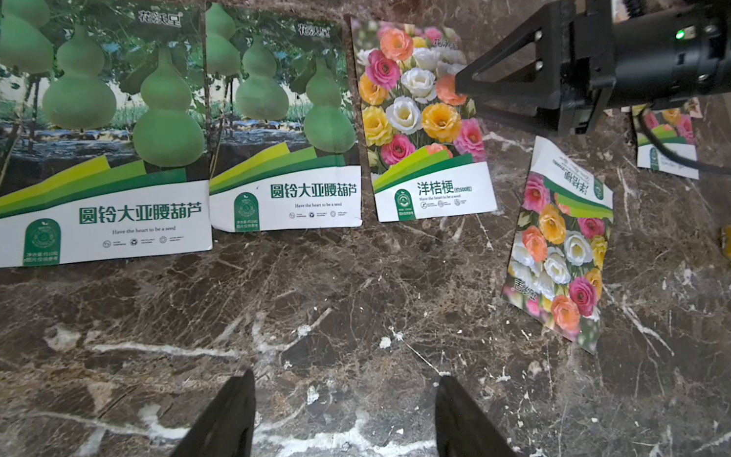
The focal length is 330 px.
Question: Roughly how far is the spot at pixel (282, 347) from the spot at pixel (398, 429) in the actual scene? Measure in millimetres. Roughly is fine. Answer in a sentence.
Answer: The actual distance between the spot at pixel (282, 347) and the spot at pixel (398, 429) is close to 102 millimeters.

Question: How far off is the spot at pixel (326, 223) from whoever took this picture? Measure in millimetres. Roughly is fine. Answer in a sentence.
Answer: The range from the camera to the spot at pixel (326, 223) is 237 millimeters.

Question: Of the two, the spot at pixel (468, 90) and the spot at pixel (48, 241), which is closest to the camera? Answer in a sentence.
Answer: Of the spot at pixel (468, 90) and the spot at pixel (48, 241), the lower depth value goes to the spot at pixel (48, 241).

Question: Is the spot at pixel (517, 132) further away from the camera than the spot at pixel (294, 213)?
Answer: yes

